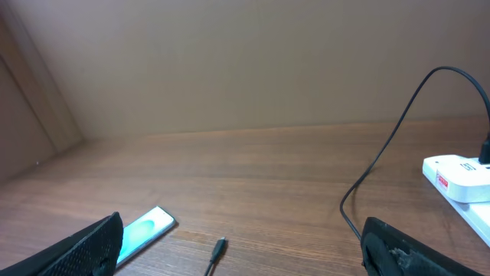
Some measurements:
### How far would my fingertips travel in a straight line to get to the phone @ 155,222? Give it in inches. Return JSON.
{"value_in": 14.1}

